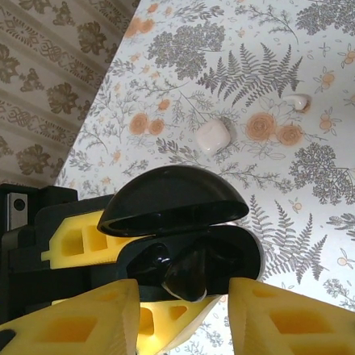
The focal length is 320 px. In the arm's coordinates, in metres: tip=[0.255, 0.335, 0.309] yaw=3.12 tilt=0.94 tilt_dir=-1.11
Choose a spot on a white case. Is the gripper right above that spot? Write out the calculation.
White case: pixel (212, 135)
Going straight down, the gripper lands at: (183, 292)
Offset right in the picture ≈ -0.116 m (measured in the arm's xy plane; from this camera angle, the point appears right of the landing spot)
Offset up in the picture ≈ 0.200 m
Picture right, in the arm's axes = (cos(yaw), sin(yaw)) = (cos(3.12), sin(3.12)) = (-1.000, 0.022)
Picture up, in the arm's axes = (-sin(yaw), cos(yaw)) = (-0.022, -1.000)
Move = offset right · picture right + offset up · picture up = -0.116 · (-1.000, 0.022) + 0.200 · (-0.022, -1.000) = (0.112, -0.203) m
Target = tip + move = (0.255, 0.335) + (0.112, -0.203) = (0.367, 0.132) m
Length of the move = √(0.112² + (-0.203)²) = 0.232 m
Lined up (within 0.02 m)? 0.232 ≥ 0.02, so no
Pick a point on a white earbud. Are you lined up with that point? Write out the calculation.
White earbud: pixel (296, 103)
Going straight down, the gripper lands at: (183, 292)
Offset right in the picture ≈ -0.006 m (measured in the arm's xy plane; from this camera angle, the point appears right of the landing spot)
Offset up in the picture ≈ 0.218 m
Picture right, in the arm's axes = (cos(yaw), sin(yaw)) = (cos(3.12), sin(3.12)) = (-1.000, 0.022)
Picture up, in the arm's axes = (-sin(yaw), cos(yaw)) = (-0.022, -1.000)
Move = offset right · picture right + offset up · picture up = -0.006 · (-1.000, 0.022) + 0.218 · (-0.022, -1.000) = (0.001, -0.218) m
Target = tip + move = (0.255, 0.335) + (0.001, -0.218) = (0.256, 0.117) m
Length of the move = √(0.001² + (-0.218)²) = 0.218 m
Lined up (within 0.02 m)? 0.218 ≥ 0.02, so no
